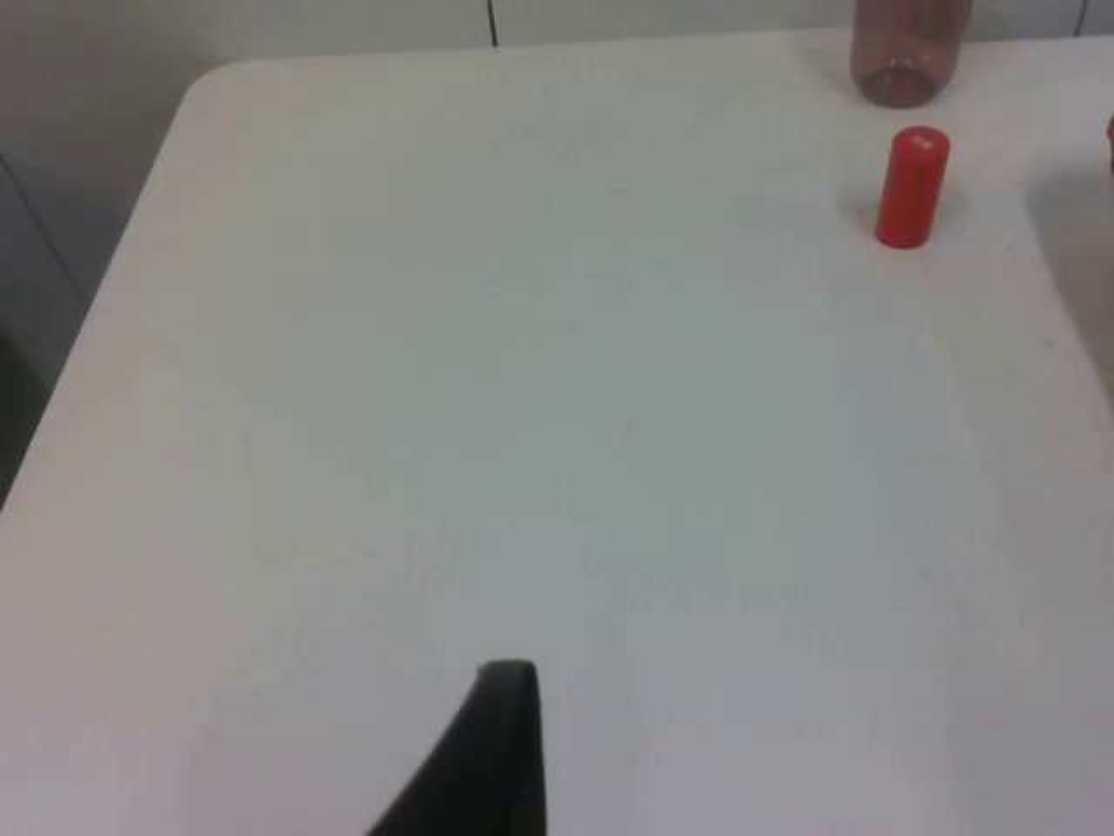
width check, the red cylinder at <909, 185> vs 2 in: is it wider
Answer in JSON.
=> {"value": false}
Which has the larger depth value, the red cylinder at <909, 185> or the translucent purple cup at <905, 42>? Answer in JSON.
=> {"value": "translucent purple cup"}
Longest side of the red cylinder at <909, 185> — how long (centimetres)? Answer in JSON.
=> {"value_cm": 6.7}
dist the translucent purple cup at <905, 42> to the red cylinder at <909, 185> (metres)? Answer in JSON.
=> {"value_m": 0.140}
